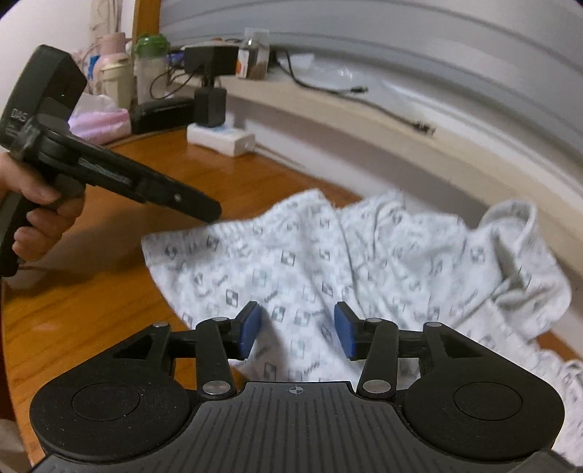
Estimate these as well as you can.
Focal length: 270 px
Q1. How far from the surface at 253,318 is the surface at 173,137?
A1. 41.5cm

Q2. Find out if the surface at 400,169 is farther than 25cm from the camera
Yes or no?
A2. yes

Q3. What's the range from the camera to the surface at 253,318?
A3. 12.1cm

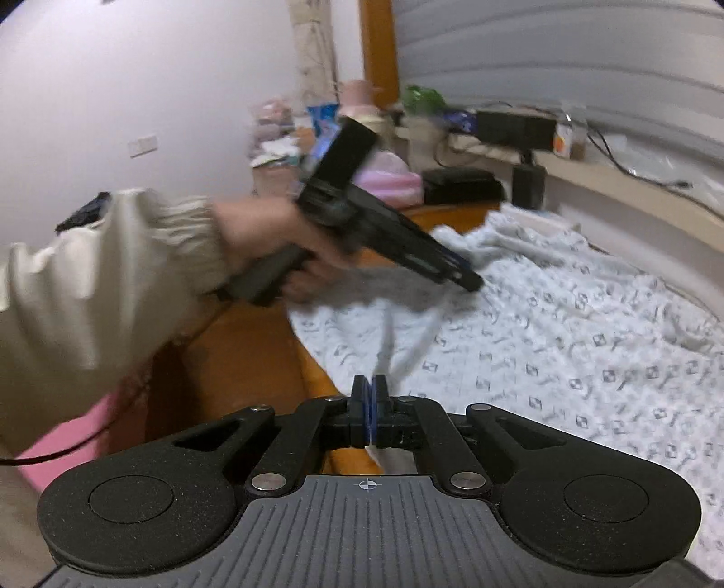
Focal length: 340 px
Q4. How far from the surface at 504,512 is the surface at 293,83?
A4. 181.9cm

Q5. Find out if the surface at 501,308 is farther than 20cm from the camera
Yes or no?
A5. yes

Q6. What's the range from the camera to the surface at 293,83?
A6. 141.4cm

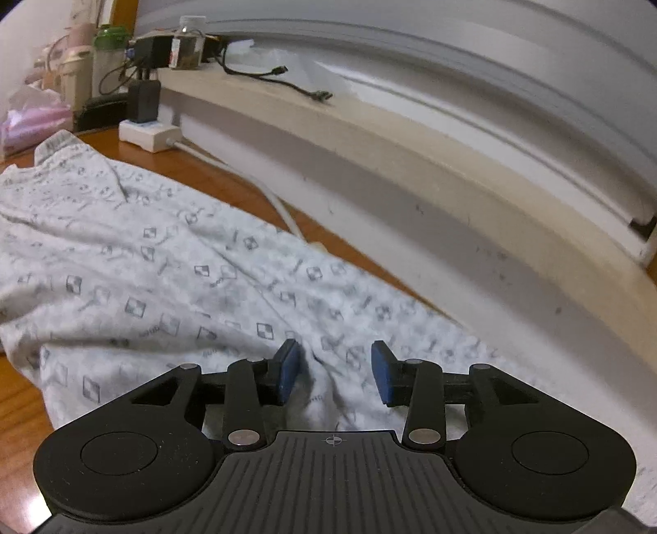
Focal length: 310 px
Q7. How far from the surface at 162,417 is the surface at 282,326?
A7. 9.3cm

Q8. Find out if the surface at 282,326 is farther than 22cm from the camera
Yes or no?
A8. no

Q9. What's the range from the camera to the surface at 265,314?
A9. 15.1cm

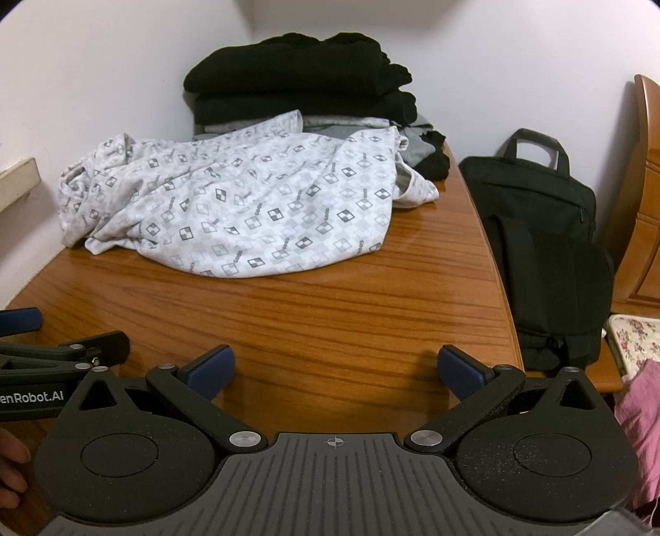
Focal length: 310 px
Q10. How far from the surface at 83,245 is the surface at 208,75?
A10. 28.8cm

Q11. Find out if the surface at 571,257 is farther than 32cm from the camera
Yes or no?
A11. yes

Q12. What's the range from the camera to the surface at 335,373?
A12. 15.8cm

